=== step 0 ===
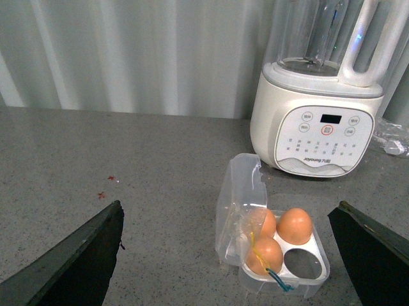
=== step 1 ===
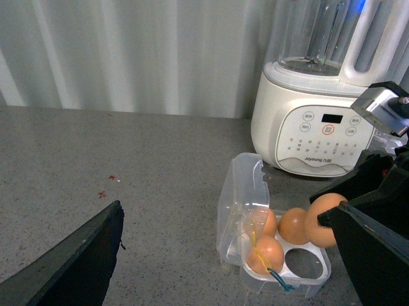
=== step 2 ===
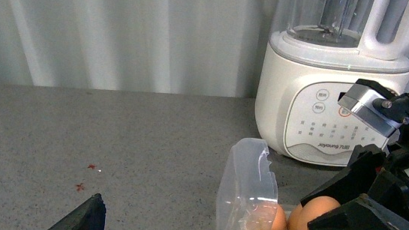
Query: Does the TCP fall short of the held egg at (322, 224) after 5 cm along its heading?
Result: Yes
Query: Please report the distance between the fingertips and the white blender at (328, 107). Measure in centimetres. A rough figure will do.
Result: That's about 36 cm.
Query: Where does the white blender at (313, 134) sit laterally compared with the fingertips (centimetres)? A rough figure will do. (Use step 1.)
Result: 17 cm right to line up with the white blender at (313, 134).
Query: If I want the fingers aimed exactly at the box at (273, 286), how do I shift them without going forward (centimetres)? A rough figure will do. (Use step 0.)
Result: It needs 7 cm right and 20 cm down.
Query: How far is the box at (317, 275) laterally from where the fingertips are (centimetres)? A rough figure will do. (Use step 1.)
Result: Estimate: 12 cm right.
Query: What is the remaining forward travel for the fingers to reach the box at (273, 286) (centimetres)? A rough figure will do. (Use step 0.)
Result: 10 cm ahead.
